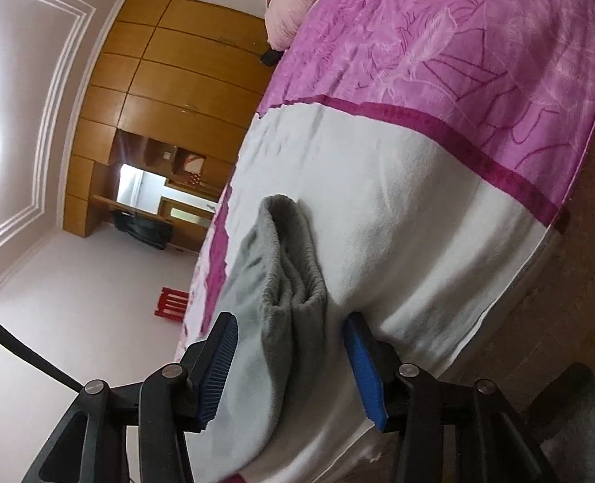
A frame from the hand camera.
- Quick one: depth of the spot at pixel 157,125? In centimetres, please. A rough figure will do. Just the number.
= 246
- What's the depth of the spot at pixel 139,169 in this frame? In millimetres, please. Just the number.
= 3038
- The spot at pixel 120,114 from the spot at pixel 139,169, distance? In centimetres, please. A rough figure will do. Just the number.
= 90
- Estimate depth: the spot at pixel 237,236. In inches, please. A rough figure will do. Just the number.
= 17
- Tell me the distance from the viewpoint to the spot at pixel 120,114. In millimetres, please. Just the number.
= 2282
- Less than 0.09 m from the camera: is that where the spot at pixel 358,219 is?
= No.
